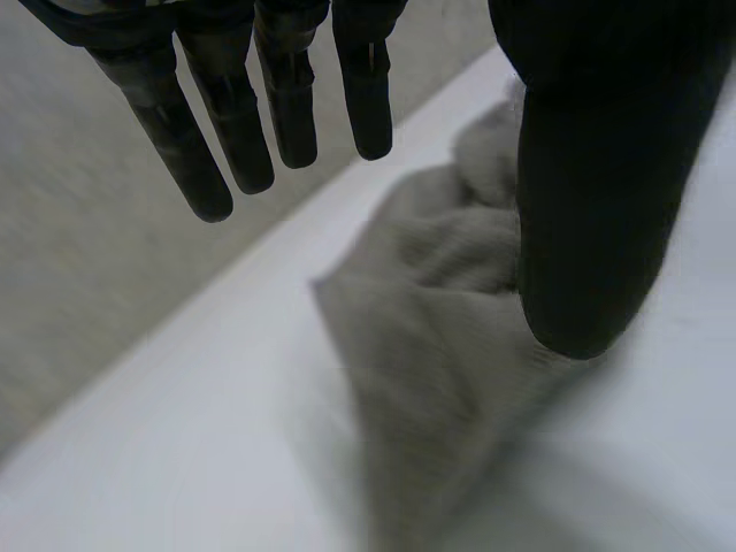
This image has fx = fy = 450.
farther item, point x=35, y=492 vs point x=441, y=130 = point x=441, y=130
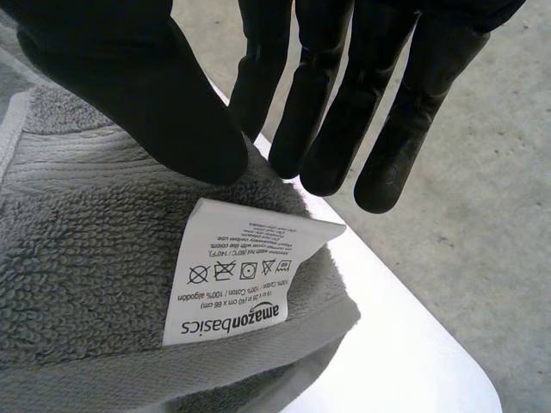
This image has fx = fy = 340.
farther item, point x=536, y=210 vs point x=399, y=265 = point x=399, y=265
